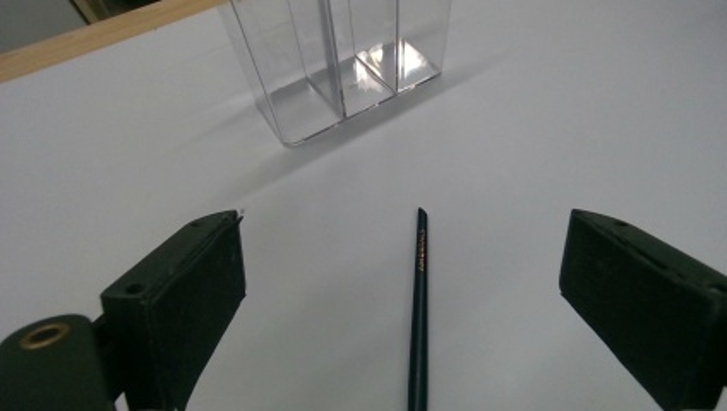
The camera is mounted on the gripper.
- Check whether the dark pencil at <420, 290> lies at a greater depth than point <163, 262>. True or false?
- True
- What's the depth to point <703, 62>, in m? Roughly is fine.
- About 0.26 metres
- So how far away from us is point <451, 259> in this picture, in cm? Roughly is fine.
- About 19 centimetres
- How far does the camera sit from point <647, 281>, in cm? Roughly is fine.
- About 7 centimetres
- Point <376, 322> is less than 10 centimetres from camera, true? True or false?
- False
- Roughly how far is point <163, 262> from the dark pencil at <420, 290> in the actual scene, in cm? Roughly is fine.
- About 13 centimetres
